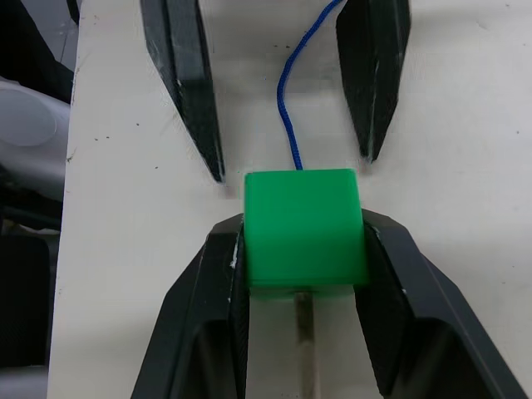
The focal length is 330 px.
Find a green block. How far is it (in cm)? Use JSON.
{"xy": [303, 226], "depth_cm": 7.6}
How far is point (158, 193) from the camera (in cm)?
10.9
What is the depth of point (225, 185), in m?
0.109
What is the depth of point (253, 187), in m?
0.081
